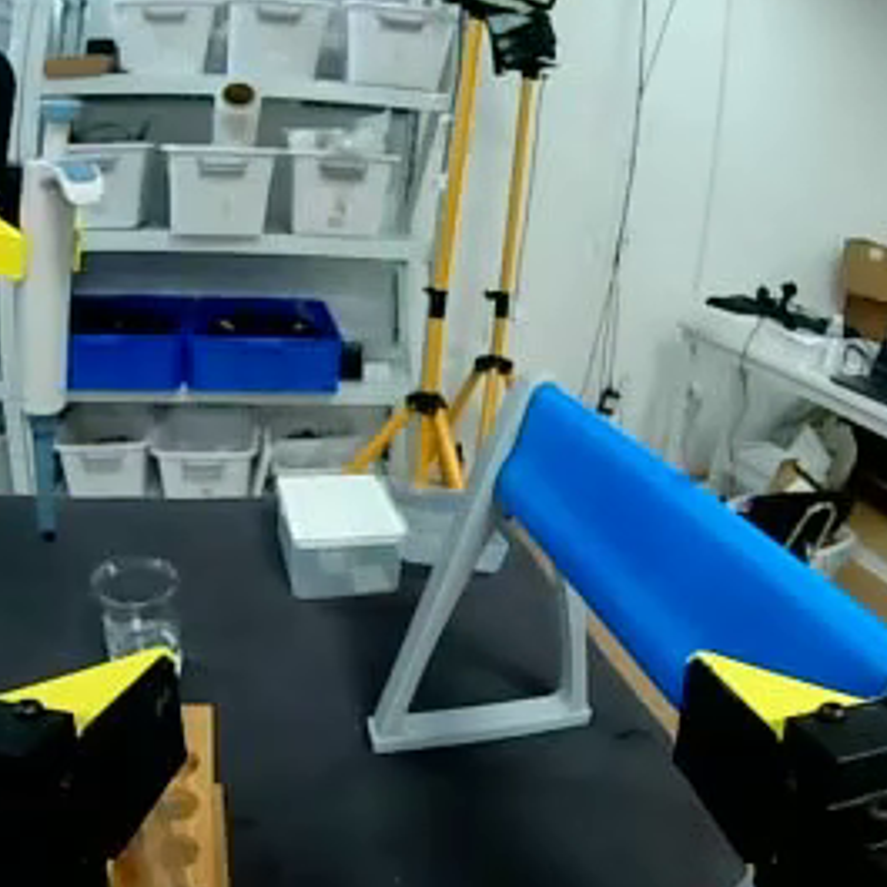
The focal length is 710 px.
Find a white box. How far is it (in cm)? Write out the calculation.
Pixel: (343, 533)
Edges: (279, 537), (403, 537)
Apparent span = 403 - 279 = 124 px
True span ≈ 11.0 cm
Depth = focal length * true span / apparent span = 710 * 11.0 / 124 = 63.0 cm
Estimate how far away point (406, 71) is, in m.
1.733
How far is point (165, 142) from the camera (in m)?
2.001
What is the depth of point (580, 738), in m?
0.475
